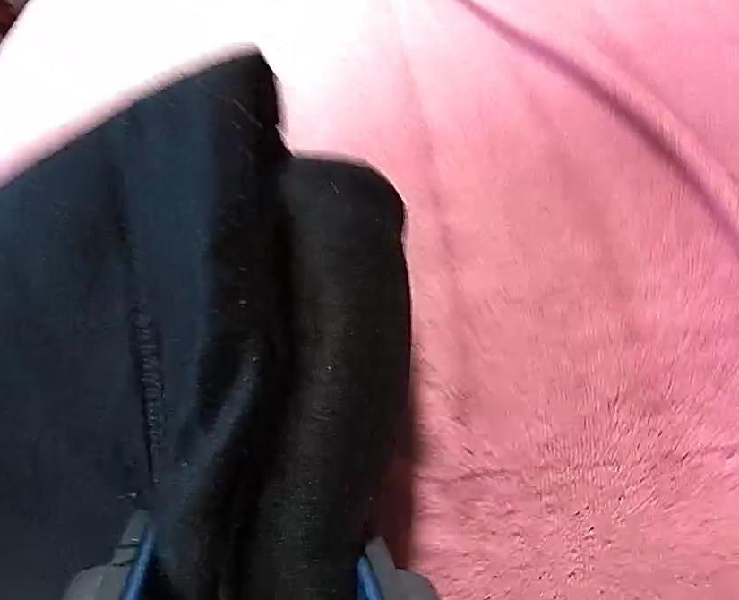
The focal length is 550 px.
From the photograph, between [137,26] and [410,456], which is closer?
[410,456]

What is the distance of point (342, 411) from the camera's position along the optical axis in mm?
109

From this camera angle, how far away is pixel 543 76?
0.176 meters

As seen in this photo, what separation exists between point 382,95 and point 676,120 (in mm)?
104

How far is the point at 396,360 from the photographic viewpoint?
123 millimetres

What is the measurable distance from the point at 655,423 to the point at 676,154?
0.083m

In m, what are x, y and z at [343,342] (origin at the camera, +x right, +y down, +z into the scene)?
(-0.005, 0.009, 0.115)

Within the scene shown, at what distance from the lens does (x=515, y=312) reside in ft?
0.449

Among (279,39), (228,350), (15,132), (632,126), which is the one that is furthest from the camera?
(15,132)

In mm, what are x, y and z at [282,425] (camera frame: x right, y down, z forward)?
(-17, 25, 106)

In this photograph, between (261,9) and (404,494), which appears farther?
(261,9)

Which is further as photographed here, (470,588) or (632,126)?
(632,126)

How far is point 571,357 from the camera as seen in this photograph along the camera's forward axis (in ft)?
0.416

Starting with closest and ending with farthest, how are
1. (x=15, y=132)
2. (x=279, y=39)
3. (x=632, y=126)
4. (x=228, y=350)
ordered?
(x=228, y=350) → (x=632, y=126) → (x=279, y=39) → (x=15, y=132)

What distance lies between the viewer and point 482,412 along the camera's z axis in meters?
0.127

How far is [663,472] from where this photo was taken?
10.8 centimetres

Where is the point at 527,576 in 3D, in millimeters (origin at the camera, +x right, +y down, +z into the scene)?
(37, 58, 107)

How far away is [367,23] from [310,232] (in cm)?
14.8

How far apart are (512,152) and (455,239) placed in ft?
0.121

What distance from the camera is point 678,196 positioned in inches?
5.45

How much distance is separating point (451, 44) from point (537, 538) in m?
0.175

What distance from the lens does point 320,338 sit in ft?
0.373

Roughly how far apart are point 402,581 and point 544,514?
0.129ft
